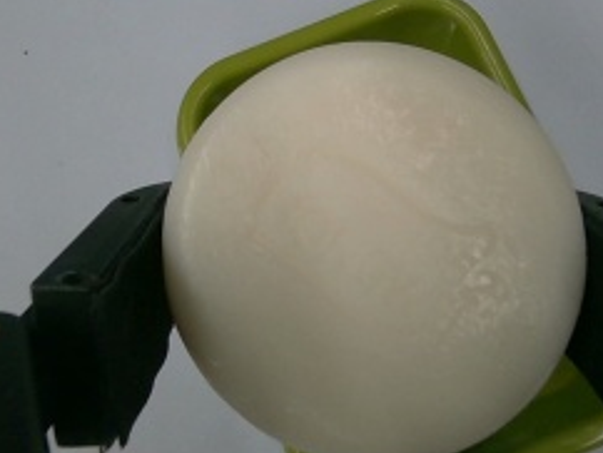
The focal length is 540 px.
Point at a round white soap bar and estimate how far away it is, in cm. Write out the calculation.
Pixel: (375, 242)
Edges: (223, 103), (524, 404)
Size in pixels = √((524 - 223)² + (404 - 103)²) = 426 px
Physical size ≈ 6.0 cm
Distance from the camera = focal length · physical size / size in pixels = 540 · 6.0 / 426 = 7.6 cm
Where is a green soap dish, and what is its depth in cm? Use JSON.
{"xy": [422, 18], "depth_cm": 15.6}
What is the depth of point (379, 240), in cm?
7.2
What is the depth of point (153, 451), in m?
0.165
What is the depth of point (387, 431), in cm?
7.2
